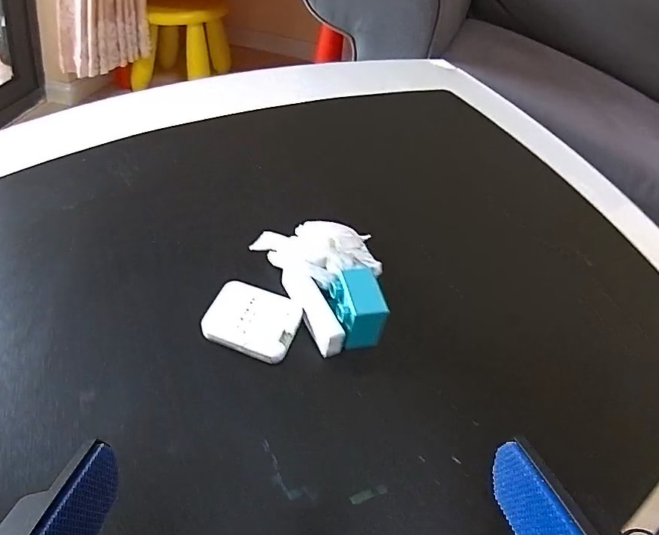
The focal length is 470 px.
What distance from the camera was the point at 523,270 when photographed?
329mm

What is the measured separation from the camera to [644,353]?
292 millimetres

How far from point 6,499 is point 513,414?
0.891 feet

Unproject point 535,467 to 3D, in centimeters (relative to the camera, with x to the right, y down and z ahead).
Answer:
(4.8, 4.4, 9.2)

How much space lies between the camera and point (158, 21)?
1167 mm

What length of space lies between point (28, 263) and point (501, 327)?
1.025 ft

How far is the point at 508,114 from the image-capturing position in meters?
0.53

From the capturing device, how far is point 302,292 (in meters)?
0.25

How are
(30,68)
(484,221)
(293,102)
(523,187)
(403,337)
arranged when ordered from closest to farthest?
(403,337)
(484,221)
(523,187)
(293,102)
(30,68)

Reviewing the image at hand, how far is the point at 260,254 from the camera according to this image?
296 mm

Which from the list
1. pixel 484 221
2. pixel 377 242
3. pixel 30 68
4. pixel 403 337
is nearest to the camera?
pixel 403 337

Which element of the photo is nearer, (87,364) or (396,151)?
(87,364)

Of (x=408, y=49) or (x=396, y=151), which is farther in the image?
(x=408, y=49)

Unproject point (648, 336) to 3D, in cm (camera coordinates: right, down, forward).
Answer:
(25.4, 4.7, 30.5)

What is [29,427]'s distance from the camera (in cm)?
18.9

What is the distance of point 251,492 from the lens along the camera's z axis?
0.624 feet

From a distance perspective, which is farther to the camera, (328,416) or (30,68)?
(30,68)

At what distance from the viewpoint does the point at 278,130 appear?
0.41 meters

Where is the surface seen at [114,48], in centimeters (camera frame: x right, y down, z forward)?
(-60.4, -65.4, 114.3)

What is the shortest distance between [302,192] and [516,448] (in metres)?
0.27

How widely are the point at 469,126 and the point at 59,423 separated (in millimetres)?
467

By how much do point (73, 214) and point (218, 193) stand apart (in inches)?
4.25

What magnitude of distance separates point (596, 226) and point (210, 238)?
1.143 feet
